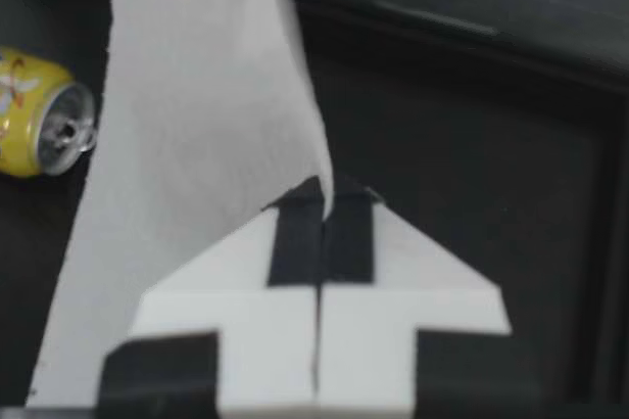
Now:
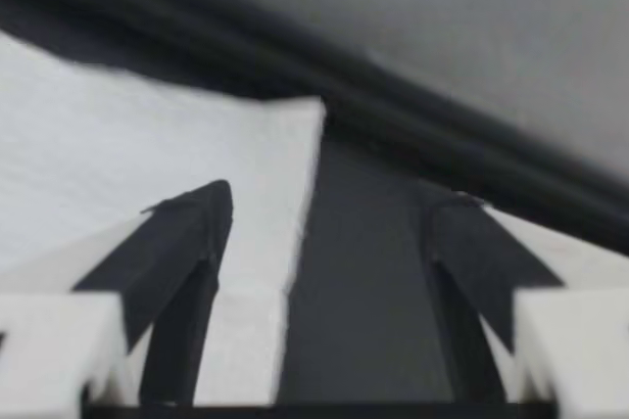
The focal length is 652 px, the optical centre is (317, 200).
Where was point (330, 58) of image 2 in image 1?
[346, 3]
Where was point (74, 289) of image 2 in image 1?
on the gripper
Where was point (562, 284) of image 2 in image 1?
on the gripper
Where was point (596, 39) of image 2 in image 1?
out of view
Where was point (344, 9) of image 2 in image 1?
out of view
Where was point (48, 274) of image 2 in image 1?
on the gripper
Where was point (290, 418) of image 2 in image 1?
on the gripper
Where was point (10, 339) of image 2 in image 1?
on the gripper
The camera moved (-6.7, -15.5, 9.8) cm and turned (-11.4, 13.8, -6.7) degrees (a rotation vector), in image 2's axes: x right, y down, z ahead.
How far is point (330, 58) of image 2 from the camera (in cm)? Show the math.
Same point in image 1: (346, 3)
Lens distortion: small
Without the rotation = (346, 3) rotated by (11.4, -13.8, 6.7) degrees = (216, -159)
Parallax in y = -159 - 58 = -217 px
Pixels from centre = -159 - 200 = -359 px
Depth = (focal length * move down - pixels from centre * move ahead) / parallax = (652 * (-15.5) - (-359) * 9.8) / (-217) = (-10106 - (-3518.2)) / (-217) = -6587.8 / (-217) = 30.4 cm
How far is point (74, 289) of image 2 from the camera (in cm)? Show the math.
Same point in image 1: it moves with the camera, so can't triangulate
Depth: about 7.0 cm
